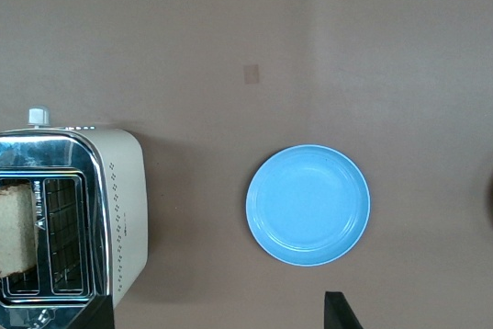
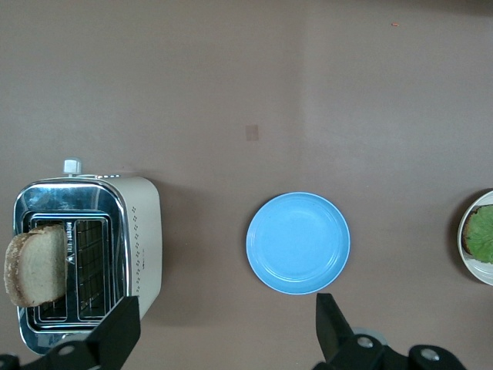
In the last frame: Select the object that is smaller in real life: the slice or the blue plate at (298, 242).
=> the slice
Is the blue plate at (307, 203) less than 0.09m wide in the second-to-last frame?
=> no
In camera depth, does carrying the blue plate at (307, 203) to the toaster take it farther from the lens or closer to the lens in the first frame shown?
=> closer
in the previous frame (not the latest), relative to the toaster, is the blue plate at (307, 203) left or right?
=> right
